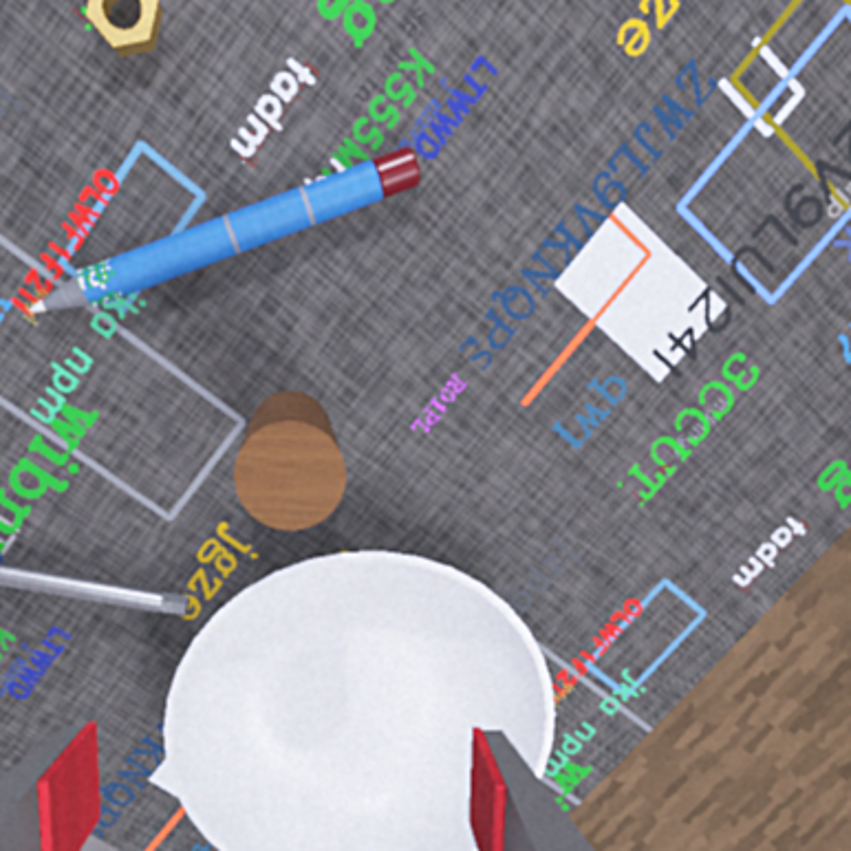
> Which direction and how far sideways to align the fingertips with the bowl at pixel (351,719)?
My estimate is 12 millimeters right.
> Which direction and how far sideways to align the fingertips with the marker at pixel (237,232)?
My estimate is 26 millimeters left.
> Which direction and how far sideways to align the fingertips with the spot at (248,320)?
My estimate is 26 millimeters left.
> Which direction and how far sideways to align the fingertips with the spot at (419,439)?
My estimate is 38 millimeters right.
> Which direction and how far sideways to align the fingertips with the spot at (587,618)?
My estimate is 111 millimeters right.
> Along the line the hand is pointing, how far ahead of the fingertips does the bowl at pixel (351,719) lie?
Around 178 millimeters to go.
